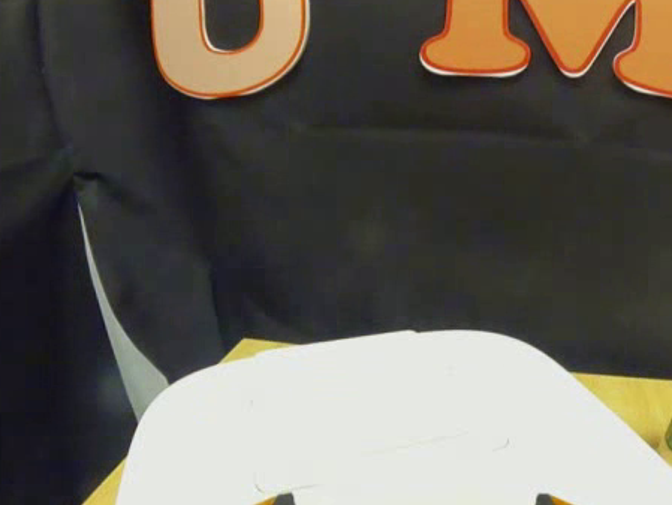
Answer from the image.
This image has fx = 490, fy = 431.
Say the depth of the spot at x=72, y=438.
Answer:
Relative to the camera, the spot at x=72, y=438 sits at a depth of 74.5 cm.
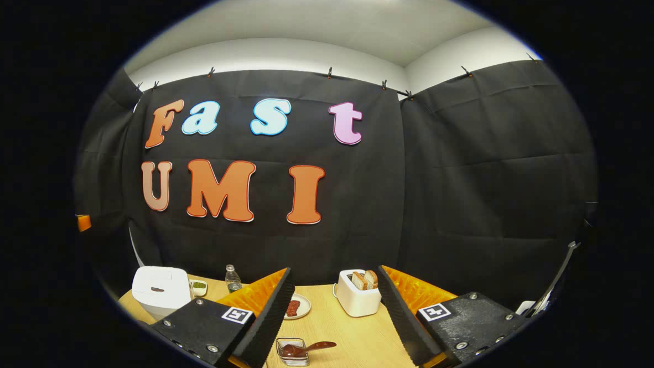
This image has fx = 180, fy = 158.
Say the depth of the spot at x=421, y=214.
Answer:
Relative to the camera, the spot at x=421, y=214 sits at a depth of 80.4 cm.
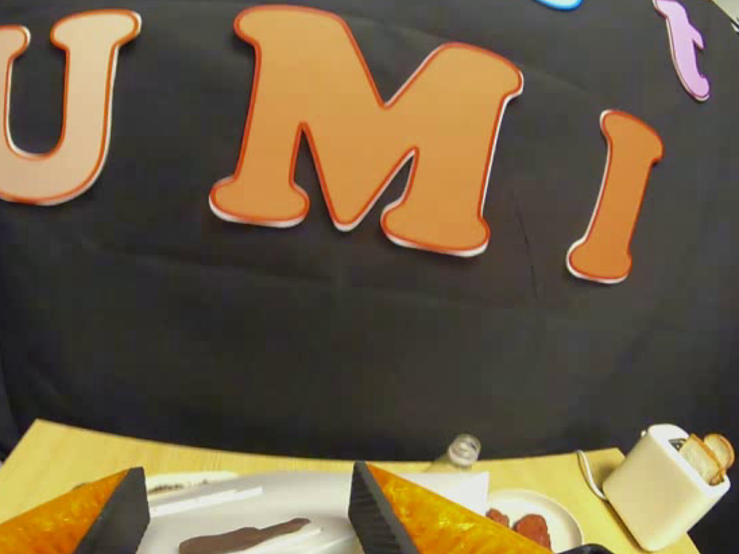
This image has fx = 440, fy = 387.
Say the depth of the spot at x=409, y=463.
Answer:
Relative to the camera, the spot at x=409, y=463 sits at a depth of 66.5 cm.
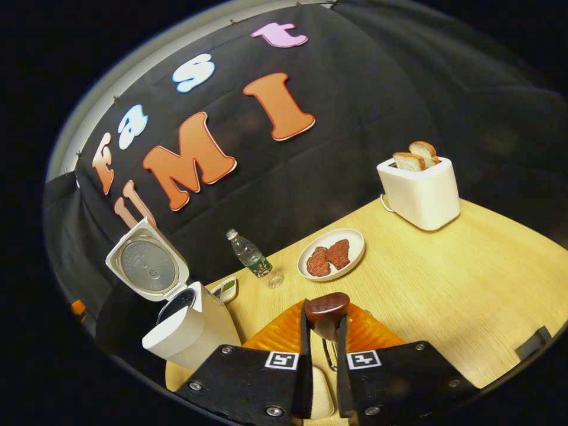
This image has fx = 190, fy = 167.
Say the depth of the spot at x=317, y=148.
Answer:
Relative to the camera, the spot at x=317, y=148 sits at a depth of 61.9 cm.
